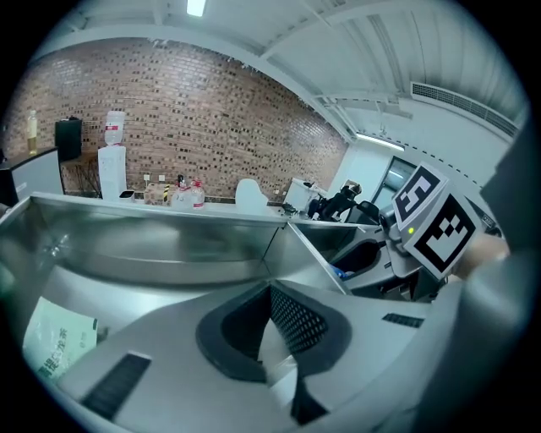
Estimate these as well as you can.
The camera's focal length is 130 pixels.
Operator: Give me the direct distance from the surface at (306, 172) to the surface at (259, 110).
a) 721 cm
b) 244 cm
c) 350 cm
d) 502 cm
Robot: b)
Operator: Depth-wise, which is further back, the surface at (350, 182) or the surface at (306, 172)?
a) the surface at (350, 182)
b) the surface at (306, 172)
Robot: b)
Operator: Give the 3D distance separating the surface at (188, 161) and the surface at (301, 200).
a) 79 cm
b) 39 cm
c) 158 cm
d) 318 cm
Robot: d)
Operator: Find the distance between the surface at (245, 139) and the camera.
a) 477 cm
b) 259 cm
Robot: b)
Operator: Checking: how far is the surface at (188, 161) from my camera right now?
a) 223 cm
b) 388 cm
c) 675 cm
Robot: a)
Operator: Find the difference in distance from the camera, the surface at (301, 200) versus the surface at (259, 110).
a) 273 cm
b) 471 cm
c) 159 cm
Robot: c)
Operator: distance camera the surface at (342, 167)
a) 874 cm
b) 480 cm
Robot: b)
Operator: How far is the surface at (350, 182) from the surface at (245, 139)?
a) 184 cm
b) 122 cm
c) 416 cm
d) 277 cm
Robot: d)
